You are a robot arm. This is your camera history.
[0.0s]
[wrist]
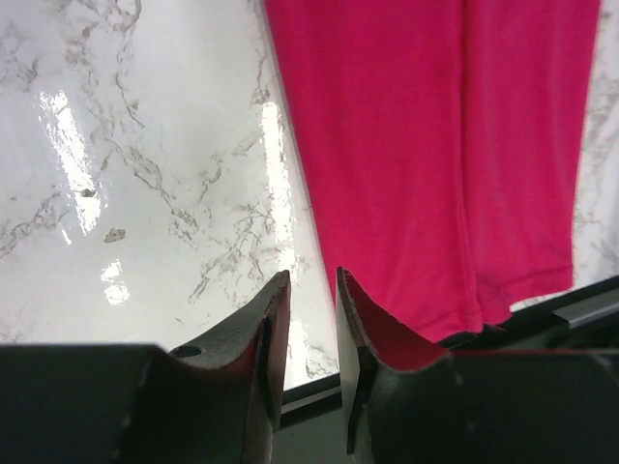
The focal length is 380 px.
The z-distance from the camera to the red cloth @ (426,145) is 23.7 centimetres.
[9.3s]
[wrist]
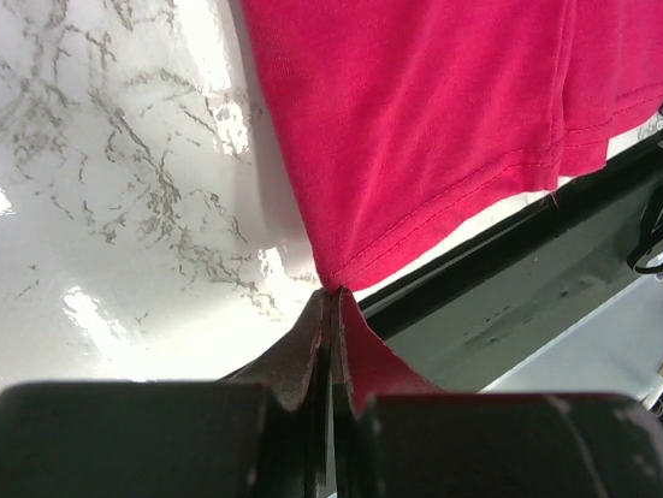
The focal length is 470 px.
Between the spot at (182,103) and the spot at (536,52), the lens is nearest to the spot at (182,103).
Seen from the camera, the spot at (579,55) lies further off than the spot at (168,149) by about 5.7 centimetres.
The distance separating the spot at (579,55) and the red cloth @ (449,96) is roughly 6.1 centimetres.
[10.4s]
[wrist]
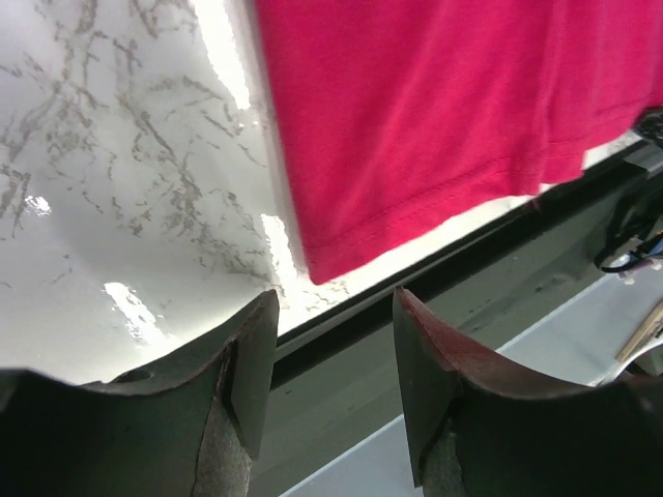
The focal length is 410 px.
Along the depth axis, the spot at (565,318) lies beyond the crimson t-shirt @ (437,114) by 23.8 centimetres.
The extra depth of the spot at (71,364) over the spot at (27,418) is 9.4 centimetres.
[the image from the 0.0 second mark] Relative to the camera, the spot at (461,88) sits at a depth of 23.7 centimetres.
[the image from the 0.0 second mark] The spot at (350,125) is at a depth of 21.6 centimetres.
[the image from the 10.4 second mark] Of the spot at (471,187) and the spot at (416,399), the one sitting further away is the spot at (471,187).
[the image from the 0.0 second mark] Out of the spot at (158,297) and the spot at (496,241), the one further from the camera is the spot at (496,241).
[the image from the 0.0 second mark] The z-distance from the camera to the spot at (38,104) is 16.3 centimetres.
